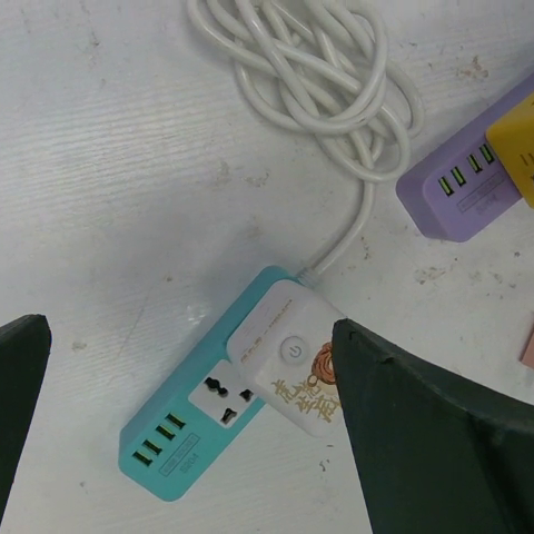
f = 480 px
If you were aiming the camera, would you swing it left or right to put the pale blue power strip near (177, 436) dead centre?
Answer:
left
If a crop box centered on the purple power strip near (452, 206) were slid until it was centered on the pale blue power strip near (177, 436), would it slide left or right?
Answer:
left
